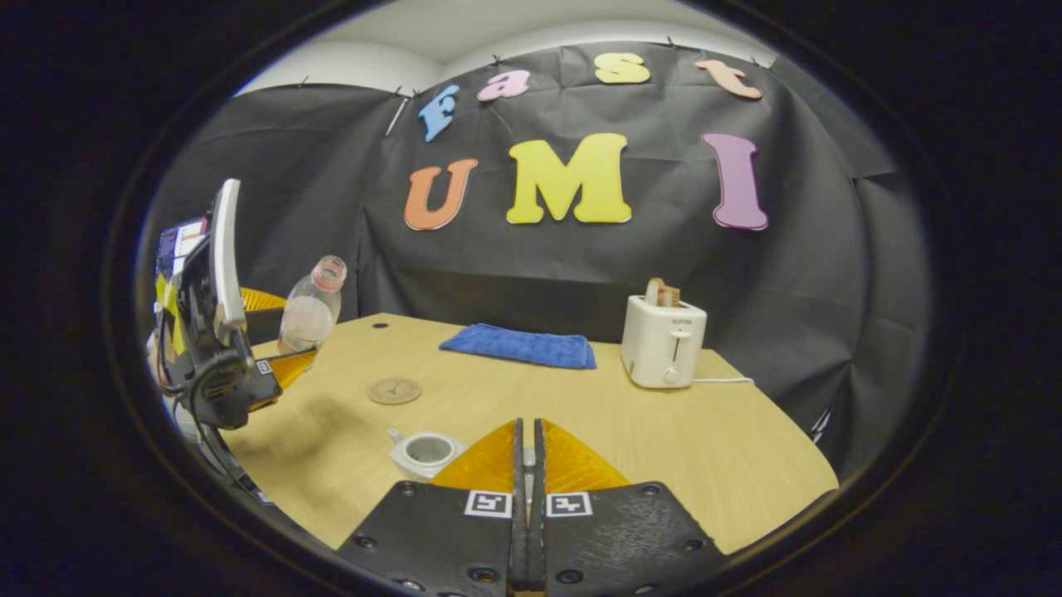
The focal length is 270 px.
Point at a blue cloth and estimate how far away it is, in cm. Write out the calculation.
Pixel: (522, 345)
Endpoints: (452, 337), (593, 354)
Size in the image = √((593 - 452)² + (354 - 337)²) = 142 px
Actual size ≈ 35.2 cm
Depth = focal length × actual size / size in the image = 270 × 35.2 / 142 = 66.9 cm
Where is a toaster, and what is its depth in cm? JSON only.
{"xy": [664, 341], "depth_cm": 42.3}
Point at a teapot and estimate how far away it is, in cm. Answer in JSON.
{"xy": [427, 452], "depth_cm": 20.9}
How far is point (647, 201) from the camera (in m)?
0.577
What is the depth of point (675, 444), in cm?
28.4
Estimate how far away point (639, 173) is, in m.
0.566
